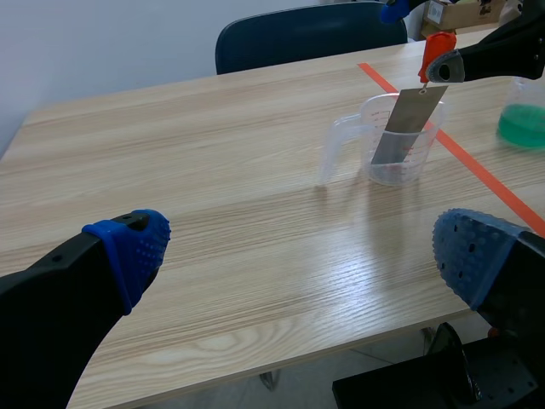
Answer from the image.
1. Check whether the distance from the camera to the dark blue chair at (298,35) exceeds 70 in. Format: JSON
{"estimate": false}
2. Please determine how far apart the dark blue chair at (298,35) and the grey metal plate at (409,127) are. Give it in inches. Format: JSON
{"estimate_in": 18.7}
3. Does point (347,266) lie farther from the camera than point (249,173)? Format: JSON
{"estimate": false}
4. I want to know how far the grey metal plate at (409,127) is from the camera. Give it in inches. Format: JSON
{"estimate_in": 14.3}
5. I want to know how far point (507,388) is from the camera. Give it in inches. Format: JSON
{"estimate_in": 18.0}
